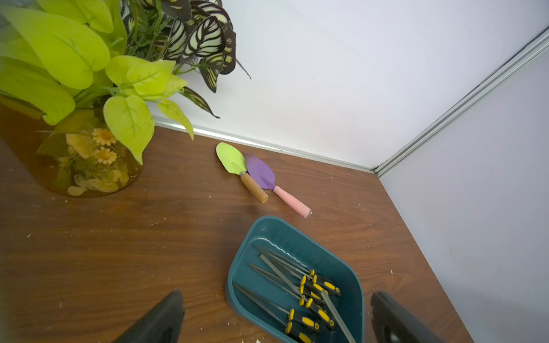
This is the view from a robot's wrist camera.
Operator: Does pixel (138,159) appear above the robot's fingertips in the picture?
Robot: Yes.
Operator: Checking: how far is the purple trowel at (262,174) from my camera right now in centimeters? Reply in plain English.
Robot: The distance from the camera to the purple trowel comes out to 49.8 centimetres.
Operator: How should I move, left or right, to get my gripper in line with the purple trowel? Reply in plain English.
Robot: With the gripper as reference, the purple trowel sits to the left.
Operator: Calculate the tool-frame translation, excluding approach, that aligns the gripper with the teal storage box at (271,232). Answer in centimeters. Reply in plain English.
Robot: In the gripper frame, pointing the fingers straight at the teal storage box at (271,232) calls for a shift of 0.6 centimetres left and 16.4 centimetres down.
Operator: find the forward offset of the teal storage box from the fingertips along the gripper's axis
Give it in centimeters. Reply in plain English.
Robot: Along the tool axis, the teal storage box sits beyond the tool tip by 24.3 centimetres.
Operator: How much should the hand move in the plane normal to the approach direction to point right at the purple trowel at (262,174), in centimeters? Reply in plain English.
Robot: The in-plane displacement from the gripper axis to the purple trowel at (262,174) amounts to 3.2 centimetres left and 11.2 centimetres down.
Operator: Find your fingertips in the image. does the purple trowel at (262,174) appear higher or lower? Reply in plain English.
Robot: In the image, the purple trowel at (262,174) appears higher than the fingertips.
